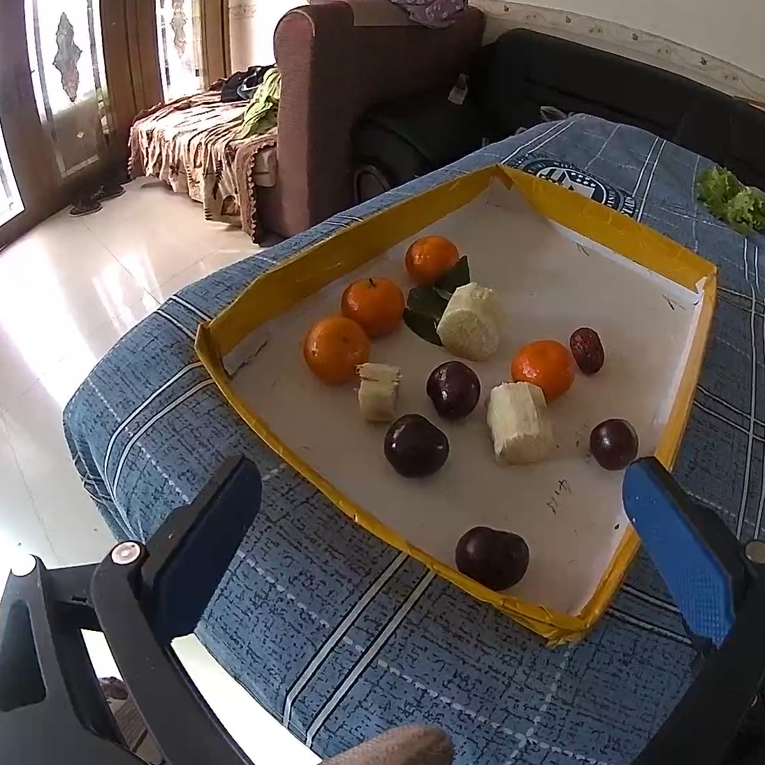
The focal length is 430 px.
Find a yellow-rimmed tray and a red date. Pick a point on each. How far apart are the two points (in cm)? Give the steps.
Yellow-rimmed tray: at (278, 291), depth ~ 24.1 cm
Red date: at (587, 349), depth ~ 25.6 cm
Gap in the image plane ~ 18.9 cm
Depth gap = 25.6 - 24.1 = 1.5 cm
Straight-line distance = sqrt(gap in the image plane**2 + depth gap**2) = sqrt(18.9**2 + 1.5**2) = 19.0 cm
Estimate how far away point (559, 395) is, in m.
0.228
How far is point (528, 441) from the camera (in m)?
0.193
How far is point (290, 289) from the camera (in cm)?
25.0
